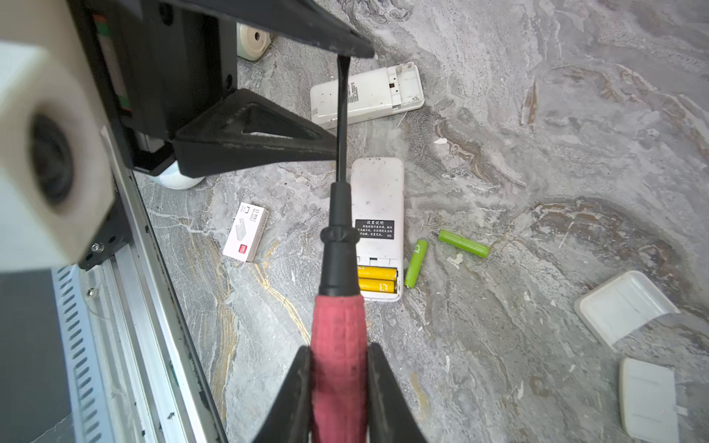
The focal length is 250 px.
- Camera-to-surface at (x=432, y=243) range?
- Around 0.240 m
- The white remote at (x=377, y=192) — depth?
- Around 0.246 m
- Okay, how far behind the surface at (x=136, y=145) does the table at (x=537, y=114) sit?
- Around 0.135 m
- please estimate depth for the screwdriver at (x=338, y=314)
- Around 0.087 m
